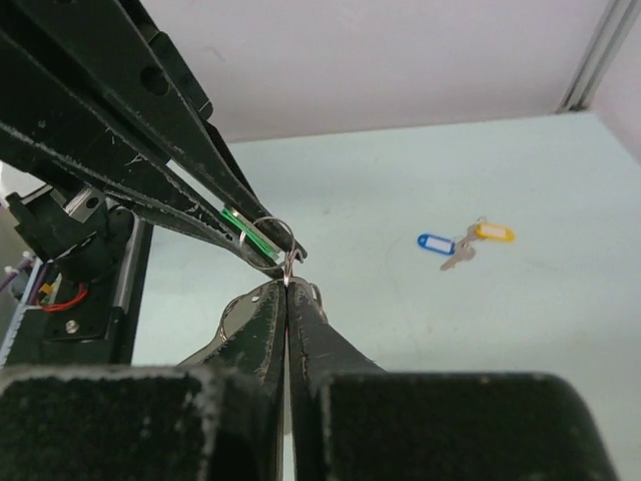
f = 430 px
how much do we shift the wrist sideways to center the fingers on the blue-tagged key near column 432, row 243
About 18.0 cm to the right, I think.

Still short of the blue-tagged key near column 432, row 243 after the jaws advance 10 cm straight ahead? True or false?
True

